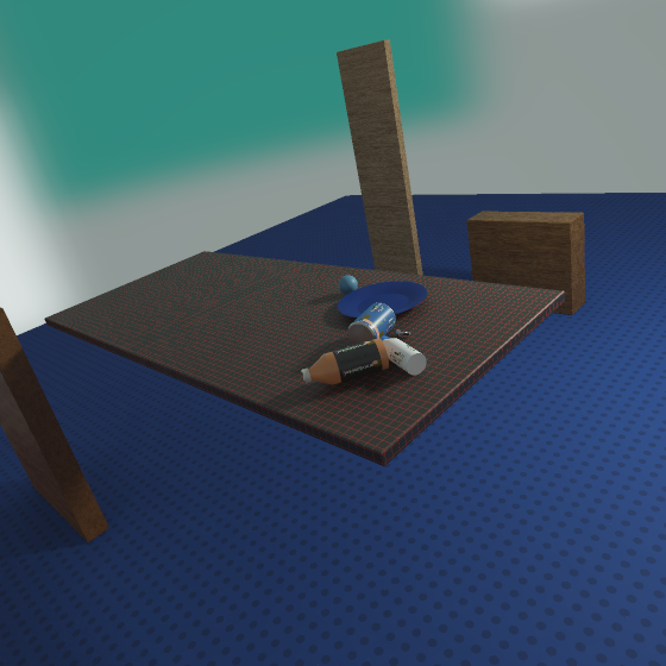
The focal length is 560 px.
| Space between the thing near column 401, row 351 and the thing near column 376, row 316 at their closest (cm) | 1.0 centimetres |
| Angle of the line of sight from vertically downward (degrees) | 66° |
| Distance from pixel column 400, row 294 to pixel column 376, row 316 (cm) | 28.3 centimetres |
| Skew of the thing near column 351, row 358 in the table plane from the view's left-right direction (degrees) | 13° |
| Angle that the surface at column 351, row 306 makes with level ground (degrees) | 18° |
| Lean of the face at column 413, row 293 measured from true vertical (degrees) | 72° |
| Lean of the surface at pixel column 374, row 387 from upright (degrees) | 90° |
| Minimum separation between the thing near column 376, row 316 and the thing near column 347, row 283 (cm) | 24.6 centimetres |
